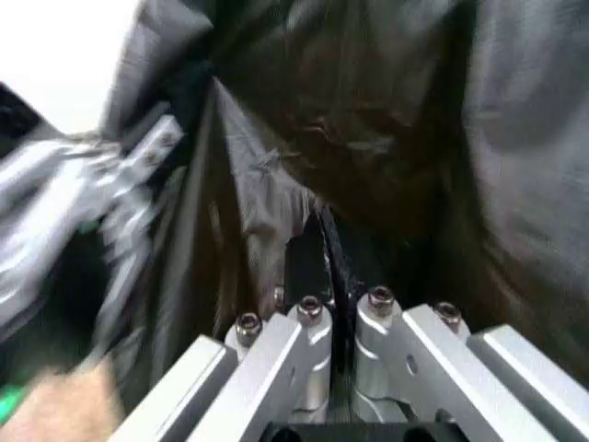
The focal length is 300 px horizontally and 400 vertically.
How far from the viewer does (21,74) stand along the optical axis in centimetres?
64.0

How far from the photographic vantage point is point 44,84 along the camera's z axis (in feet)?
2.163

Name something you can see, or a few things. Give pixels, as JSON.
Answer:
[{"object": "bag", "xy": [368, 138]}]
